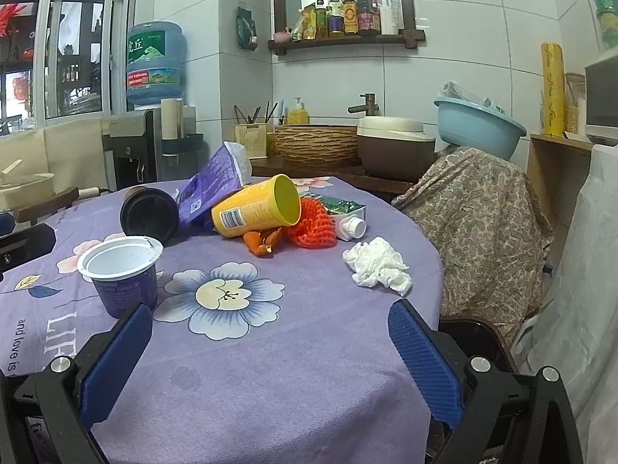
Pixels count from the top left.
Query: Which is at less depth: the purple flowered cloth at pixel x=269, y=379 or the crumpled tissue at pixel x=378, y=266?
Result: purple flowered cloth
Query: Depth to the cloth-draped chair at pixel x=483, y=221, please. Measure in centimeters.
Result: 69.1
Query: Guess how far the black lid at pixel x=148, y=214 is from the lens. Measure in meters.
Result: 0.399
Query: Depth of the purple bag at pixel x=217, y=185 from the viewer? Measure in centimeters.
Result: 44.2
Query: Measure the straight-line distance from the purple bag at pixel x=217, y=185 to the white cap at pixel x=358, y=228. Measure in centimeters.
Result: 21.9
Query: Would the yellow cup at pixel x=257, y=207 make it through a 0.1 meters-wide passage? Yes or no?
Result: Yes.
